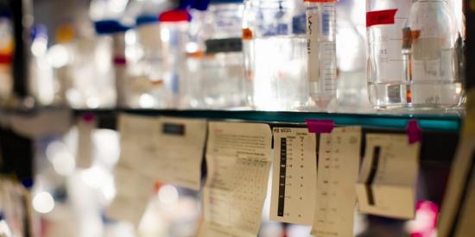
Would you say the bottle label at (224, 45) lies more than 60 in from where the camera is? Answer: No
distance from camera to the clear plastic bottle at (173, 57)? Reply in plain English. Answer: The depth of the clear plastic bottle at (173, 57) is 45.4 in.
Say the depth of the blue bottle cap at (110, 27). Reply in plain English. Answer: From where the picture was taken, the blue bottle cap at (110, 27) is about 46.1 in away.
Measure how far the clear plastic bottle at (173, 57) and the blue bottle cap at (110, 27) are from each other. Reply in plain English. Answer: Going straight from the clear plastic bottle at (173, 57) to the blue bottle cap at (110, 27) covers 3.9 in.
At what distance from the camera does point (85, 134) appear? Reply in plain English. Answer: The estimated depth of point (85, 134) from the camera is 47.5 in.
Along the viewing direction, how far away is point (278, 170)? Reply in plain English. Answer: The distance between the lens and point (278, 170) is 33.9 in.
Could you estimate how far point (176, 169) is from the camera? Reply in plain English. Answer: In this image, the depth of point (176, 169) is roughly 40.4 in.
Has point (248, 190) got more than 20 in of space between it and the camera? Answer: Yes
